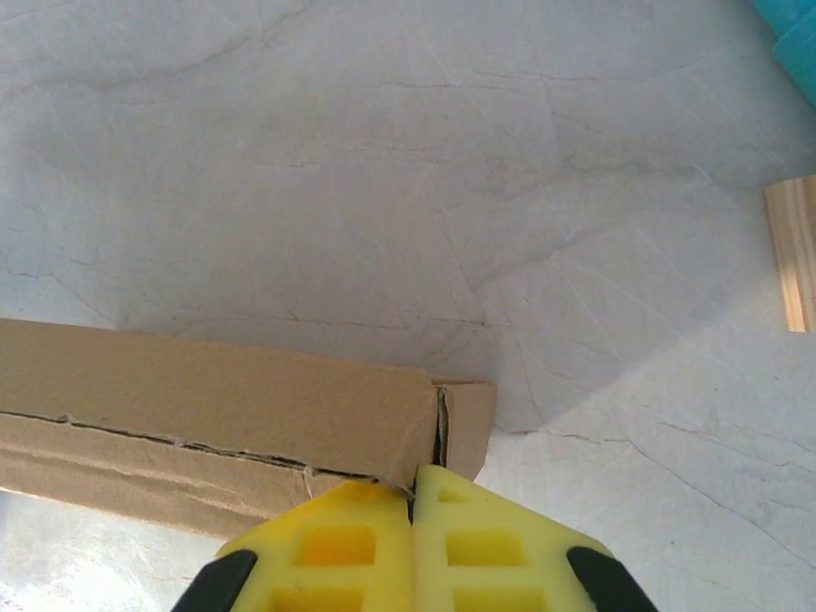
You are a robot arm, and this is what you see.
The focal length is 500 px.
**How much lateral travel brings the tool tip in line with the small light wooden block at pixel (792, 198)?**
right by 14.9 cm

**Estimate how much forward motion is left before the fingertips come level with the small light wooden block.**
12.4 cm

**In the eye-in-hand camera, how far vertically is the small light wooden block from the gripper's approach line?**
up by 2.6 cm

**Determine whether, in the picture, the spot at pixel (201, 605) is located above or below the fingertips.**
below

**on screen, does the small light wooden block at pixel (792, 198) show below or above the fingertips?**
above

